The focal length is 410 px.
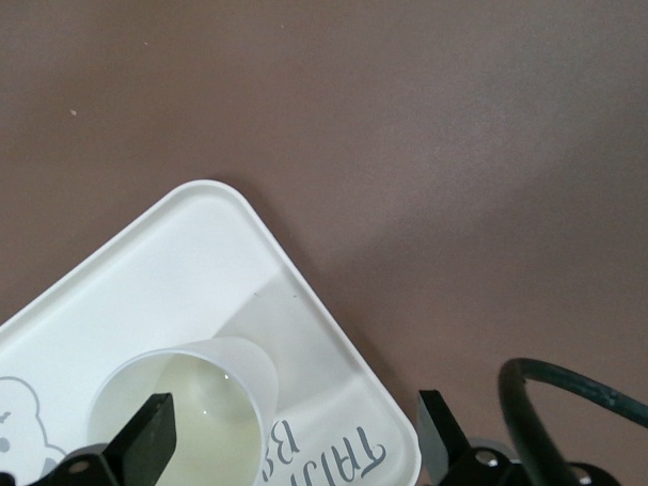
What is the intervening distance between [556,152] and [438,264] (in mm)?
95

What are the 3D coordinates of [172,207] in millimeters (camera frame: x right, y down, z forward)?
(-92, -21, 250)

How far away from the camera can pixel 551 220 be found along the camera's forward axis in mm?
239

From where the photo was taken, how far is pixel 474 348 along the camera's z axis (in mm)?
240

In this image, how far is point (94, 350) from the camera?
25.6 cm

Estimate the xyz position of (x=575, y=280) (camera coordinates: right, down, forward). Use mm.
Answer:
(145, 22, 237)

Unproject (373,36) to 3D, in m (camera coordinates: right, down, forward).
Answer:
(0.030, -0.125, 0.251)

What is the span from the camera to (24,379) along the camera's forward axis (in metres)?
0.259

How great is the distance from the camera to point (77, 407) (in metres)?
0.256

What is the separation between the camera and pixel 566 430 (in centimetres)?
23.4

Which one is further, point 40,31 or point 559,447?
point 40,31

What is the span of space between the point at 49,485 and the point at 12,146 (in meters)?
0.250

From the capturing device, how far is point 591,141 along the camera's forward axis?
239 mm

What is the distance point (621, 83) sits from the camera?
0.782 ft

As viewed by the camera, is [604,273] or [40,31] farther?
[40,31]

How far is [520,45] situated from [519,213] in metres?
0.100

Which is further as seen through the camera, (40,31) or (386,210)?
(40,31)

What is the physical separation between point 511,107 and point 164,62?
0.706 ft

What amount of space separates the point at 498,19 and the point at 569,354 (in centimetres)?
20.1

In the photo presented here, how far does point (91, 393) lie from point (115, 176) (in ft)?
0.451

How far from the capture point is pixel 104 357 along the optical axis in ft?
0.838
